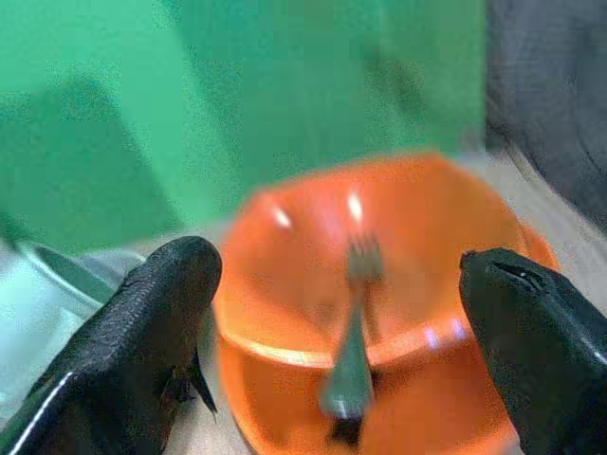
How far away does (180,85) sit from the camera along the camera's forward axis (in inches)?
13.06

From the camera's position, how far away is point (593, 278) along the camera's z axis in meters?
0.231

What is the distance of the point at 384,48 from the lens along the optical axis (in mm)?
323

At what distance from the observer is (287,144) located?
0.364 metres

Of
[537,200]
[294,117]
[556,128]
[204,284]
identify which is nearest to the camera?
[204,284]

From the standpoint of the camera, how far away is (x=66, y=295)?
0.217m

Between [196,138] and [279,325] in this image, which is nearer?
[279,325]

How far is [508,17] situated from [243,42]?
295 mm

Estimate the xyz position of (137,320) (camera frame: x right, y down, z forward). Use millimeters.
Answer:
(-28, 15, 63)

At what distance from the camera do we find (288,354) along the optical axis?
0.604 feet

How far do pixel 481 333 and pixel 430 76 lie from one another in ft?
0.998

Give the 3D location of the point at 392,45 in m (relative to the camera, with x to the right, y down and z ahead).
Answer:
(0.071, -0.153, 0.322)

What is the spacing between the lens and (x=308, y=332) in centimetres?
22.7

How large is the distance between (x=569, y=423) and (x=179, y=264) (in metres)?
0.074

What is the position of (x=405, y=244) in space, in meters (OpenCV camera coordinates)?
(0.068, 0.011, 0.267)

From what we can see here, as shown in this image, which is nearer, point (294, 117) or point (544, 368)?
point (544, 368)

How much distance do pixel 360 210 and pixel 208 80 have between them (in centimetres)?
17.4

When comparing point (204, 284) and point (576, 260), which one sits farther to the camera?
point (576, 260)

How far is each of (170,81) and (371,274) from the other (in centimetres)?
23.5

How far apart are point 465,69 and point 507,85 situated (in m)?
0.138

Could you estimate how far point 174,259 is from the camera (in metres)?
0.081

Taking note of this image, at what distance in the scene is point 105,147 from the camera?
0.357m

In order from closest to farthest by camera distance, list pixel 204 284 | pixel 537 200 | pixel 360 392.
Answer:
pixel 204 284
pixel 360 392
pixel 537 200
